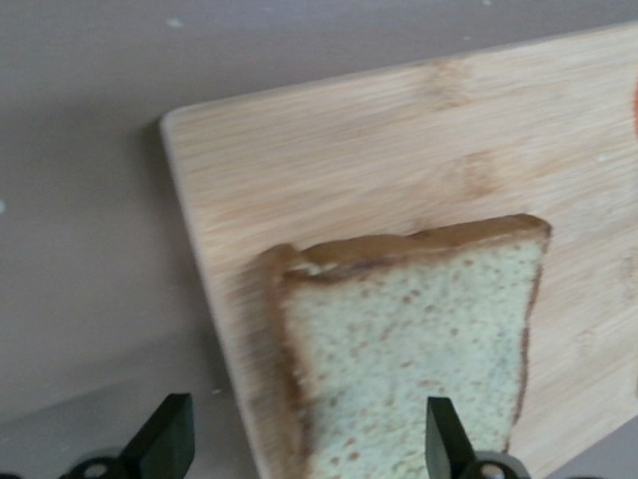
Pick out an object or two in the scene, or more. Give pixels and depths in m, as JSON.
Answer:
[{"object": "board", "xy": [445, 158], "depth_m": 0.184}]

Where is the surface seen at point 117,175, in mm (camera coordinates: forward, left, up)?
(152, 61, 20)

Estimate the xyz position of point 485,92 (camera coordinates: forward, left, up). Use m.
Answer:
(0.183, -0.063, 0.056)

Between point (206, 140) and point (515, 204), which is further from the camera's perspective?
point (515, 204)

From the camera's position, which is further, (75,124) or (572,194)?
(572,194)

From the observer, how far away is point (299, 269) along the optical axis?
6.11 inches

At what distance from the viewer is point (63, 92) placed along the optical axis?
14.0 centimetres

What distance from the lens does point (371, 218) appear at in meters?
0.18

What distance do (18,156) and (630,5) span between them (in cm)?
25.6

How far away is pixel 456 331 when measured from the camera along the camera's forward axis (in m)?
0.19

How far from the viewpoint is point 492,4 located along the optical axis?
18.8 cm

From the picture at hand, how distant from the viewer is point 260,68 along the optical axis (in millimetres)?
160

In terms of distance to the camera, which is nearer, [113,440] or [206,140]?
[206,140]

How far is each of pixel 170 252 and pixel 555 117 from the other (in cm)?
16.2

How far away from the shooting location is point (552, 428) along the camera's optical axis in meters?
0.27

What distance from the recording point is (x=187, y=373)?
181 millimetres

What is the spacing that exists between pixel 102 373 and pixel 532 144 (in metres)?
0.18

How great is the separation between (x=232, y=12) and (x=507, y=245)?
126mm
